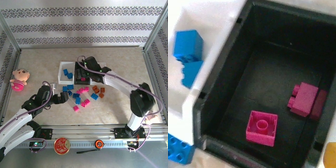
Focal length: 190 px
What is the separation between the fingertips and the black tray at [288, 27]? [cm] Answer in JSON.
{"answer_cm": 17.1}

